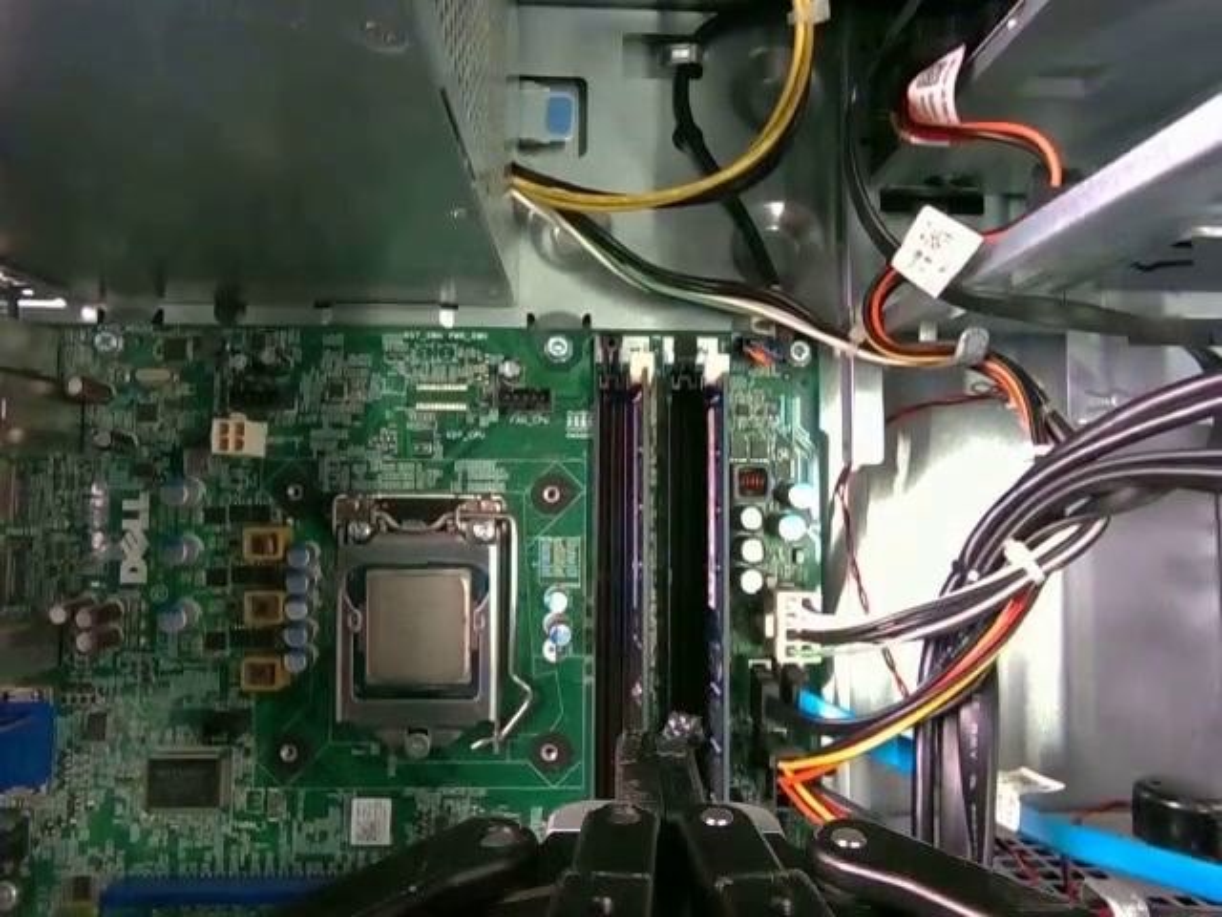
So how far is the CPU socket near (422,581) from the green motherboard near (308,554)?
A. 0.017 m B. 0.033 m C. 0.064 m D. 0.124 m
B
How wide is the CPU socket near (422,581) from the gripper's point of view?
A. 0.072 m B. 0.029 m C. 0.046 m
C
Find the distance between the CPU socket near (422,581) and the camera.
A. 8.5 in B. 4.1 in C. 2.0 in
A
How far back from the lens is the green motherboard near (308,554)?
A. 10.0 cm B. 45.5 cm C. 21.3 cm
C
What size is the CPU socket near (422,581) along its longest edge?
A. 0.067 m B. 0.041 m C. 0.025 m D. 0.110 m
A
